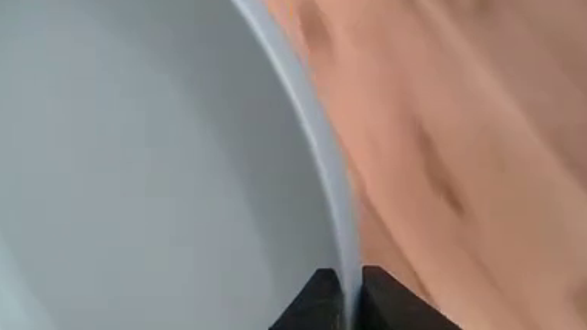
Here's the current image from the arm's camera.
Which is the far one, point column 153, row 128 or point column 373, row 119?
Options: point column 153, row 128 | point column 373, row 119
point column 373, row 119
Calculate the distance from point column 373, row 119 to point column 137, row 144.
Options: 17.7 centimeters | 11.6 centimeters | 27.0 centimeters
17.7 centimeters
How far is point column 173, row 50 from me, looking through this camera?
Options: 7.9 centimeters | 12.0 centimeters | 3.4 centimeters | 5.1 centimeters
12.0 centimeters
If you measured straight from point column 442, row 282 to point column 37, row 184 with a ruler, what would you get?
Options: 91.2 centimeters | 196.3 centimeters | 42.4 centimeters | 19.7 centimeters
19.7 centimeters
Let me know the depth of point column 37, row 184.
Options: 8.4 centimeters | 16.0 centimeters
16.0 centimeters
